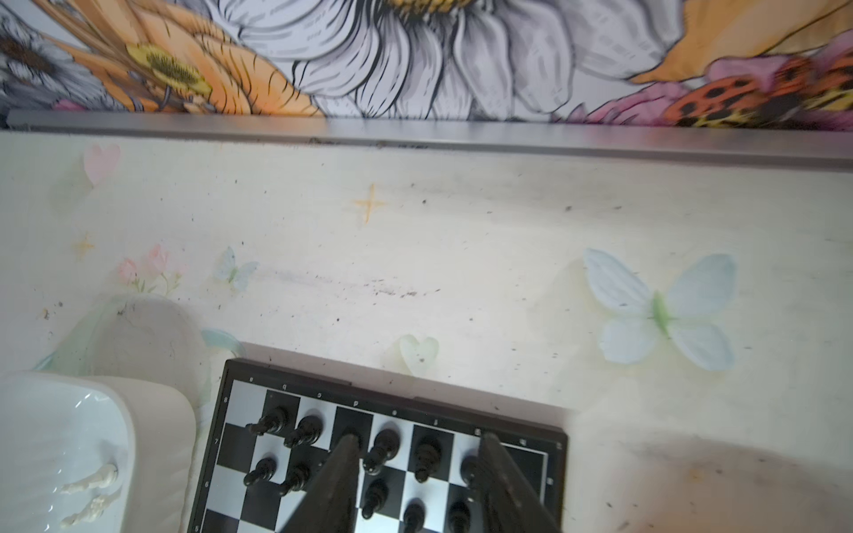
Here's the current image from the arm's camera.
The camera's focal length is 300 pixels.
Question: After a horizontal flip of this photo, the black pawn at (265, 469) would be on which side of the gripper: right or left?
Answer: right

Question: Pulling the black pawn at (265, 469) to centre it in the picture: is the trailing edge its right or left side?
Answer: left

